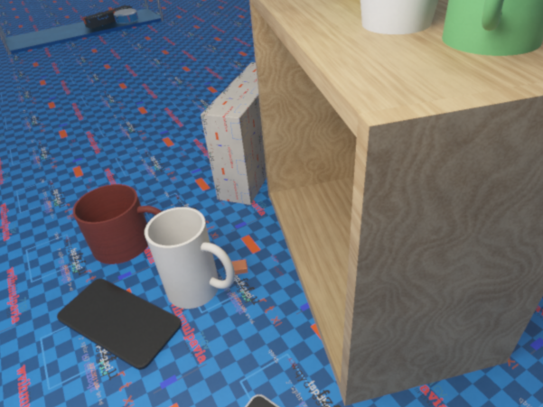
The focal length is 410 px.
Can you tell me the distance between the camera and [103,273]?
586mm

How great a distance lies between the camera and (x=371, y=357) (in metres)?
0.37

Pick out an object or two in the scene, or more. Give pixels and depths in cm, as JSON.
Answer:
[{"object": "phone", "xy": [120, 322], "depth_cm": 50.9}, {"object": "box", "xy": [237, 140], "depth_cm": 60.8}, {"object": "mug", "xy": [116, 232], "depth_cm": 56.6}]

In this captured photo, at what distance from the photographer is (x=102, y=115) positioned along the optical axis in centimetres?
98.5

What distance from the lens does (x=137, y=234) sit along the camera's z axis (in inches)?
23.40

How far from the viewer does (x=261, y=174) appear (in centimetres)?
71.0

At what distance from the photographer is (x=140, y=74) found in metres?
1.18

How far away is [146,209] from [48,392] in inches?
9.71

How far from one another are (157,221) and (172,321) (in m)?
0.12

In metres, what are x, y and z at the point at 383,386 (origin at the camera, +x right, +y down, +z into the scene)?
(0.112, 0.183, 0.412)

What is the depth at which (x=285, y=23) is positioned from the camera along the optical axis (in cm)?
37.5

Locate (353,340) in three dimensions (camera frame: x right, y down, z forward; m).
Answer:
(0.069, 0.115, 0.346)

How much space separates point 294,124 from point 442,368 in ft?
1.22

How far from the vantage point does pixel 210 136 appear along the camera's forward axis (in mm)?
620

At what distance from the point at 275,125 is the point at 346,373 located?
0.36 meters

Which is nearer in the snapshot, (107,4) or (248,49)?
(248,49)

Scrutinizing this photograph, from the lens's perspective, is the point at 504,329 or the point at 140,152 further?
the point at 140,152

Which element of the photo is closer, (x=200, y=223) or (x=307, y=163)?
(x=200, y=223)
